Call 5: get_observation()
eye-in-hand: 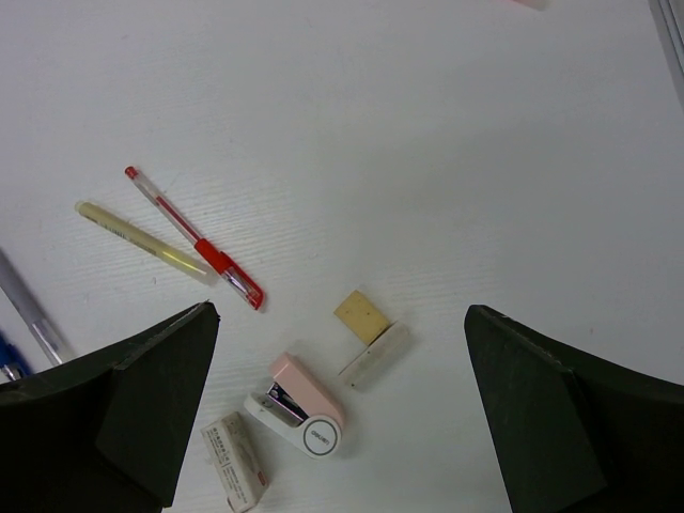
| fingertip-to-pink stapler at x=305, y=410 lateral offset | left: 2.1 centimetres |
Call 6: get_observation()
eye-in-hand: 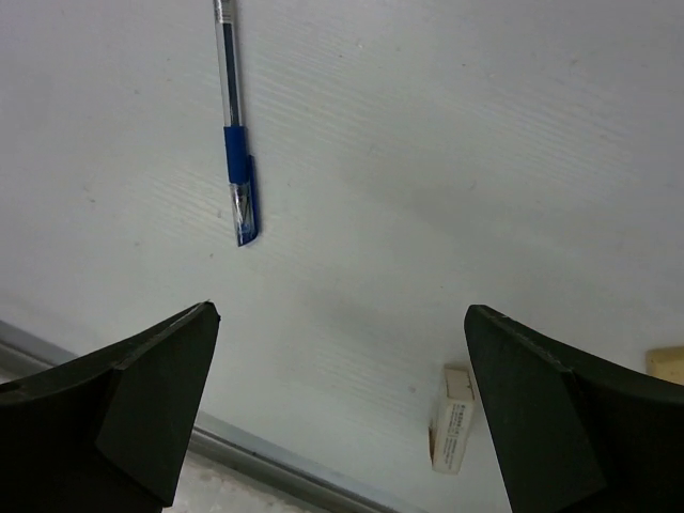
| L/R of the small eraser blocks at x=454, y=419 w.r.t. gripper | right |
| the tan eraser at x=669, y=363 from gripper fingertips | 18.9 centimetres |
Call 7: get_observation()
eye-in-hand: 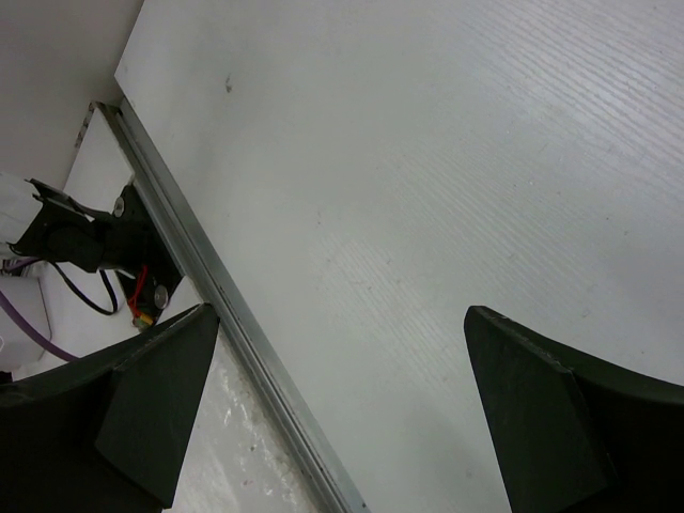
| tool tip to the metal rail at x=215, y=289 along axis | 19.7 centimetres |
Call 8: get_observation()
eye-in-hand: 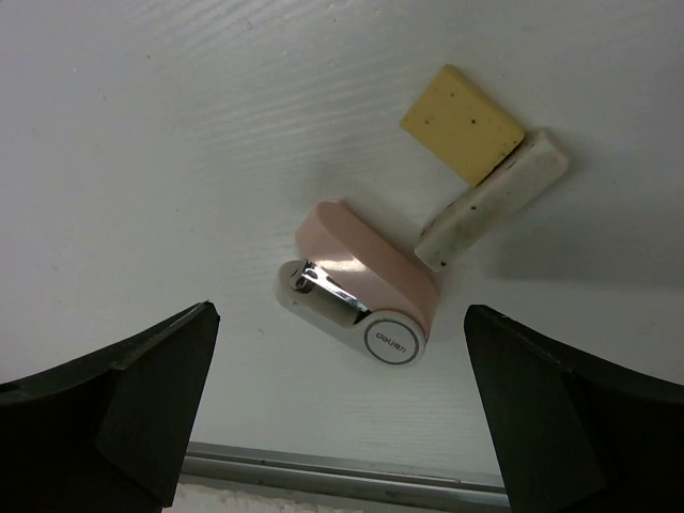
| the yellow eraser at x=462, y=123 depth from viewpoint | 12.7 centimetres |
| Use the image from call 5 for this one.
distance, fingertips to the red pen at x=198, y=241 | 18.3 centimetres |
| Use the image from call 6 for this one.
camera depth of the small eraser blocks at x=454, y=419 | 22.9 centimetres |
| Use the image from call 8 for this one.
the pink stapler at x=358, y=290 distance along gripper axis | 0.9 centimetres |
